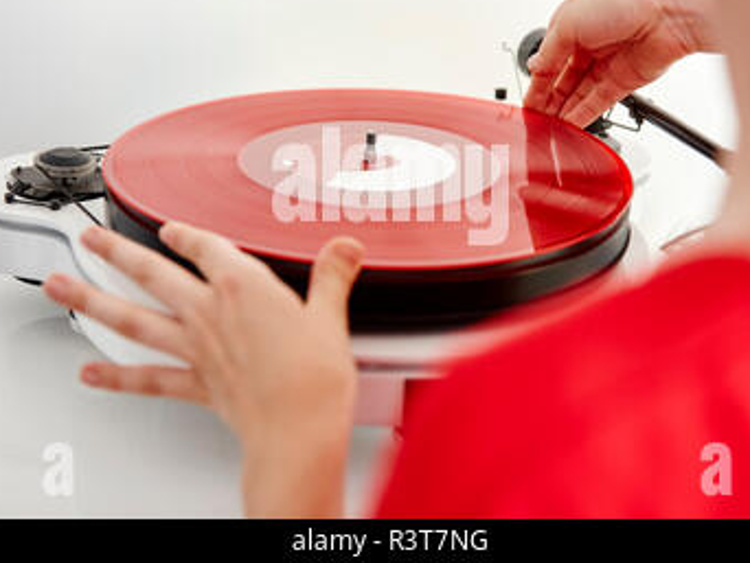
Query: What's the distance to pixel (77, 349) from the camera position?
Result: 37.3 inches.
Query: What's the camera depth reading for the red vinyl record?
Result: 36.1 inches.
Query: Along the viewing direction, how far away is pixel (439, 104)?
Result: 41.6 inches.
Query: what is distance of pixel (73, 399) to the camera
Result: 35.2 inches.
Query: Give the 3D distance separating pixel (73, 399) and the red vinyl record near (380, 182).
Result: 8.4 inches.
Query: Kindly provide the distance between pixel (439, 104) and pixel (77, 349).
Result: 11.4 inches.
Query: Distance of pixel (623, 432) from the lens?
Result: 21.5 inches.
